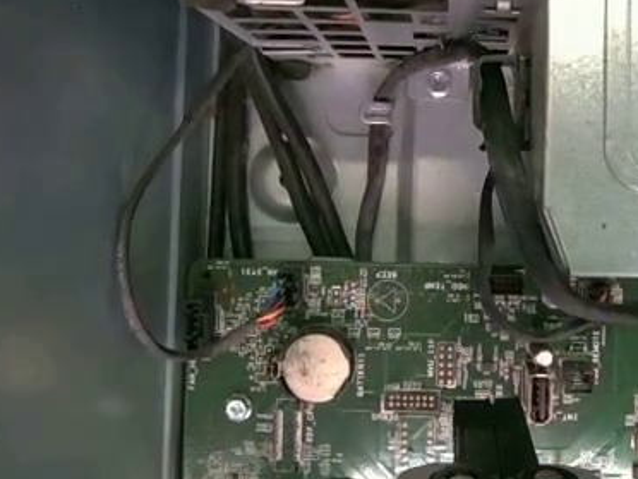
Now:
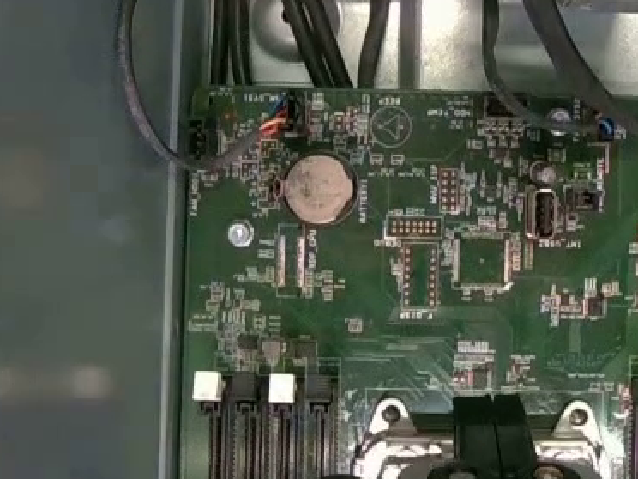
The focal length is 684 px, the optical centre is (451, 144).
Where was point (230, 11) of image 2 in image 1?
[228, 173]
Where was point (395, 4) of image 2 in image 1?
[392, 164]
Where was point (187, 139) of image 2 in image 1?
[185, 322]
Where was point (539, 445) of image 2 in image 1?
out of view
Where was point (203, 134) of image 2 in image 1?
[200, 316]
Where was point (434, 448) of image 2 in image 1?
out of view
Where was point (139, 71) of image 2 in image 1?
[137, 272]
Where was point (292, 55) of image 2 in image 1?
[289, 217]
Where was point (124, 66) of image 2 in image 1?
[122, 281]
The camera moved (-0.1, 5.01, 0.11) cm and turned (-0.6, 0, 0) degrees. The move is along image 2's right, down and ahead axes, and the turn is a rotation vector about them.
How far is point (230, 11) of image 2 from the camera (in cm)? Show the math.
Match in image 1: (228, 173)
Lens distortion: small
With the camera's turn undone = (228, 173) rotated by (0.6, 0, 0) degrees = (228, 166)
Parallax in y = 166 - 11 = 155 px
Pixels from centre = 166 - 144 = 22 px
Depth = (focal length · move down - pixels from centre · move ahead) / parallax = (684 · 5.01 - 22 · 0.11) / 155 = (3426.84 - 2.42) / 155 = 3424.42 / 155 = 22.1 cm
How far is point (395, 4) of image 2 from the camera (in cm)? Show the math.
Match in image 1: (392, 164)
Lens distortion: small
With the camera's turn undone = (392, 164) rotated by (0.6, 0, 0) degrees = (392, 157)
Parallax in y = 157 - 4 = 153 px
Pixels from centre = 157 - 144 = 13 px
Depth = (focal length · move down - pixels from centre · move ahead) / parallax = (684 · 5.01 - 13 · 0.11) / 153 = (3426.84 - 1.43) / 153 = 3425.41 / 153 = 22.4 cm
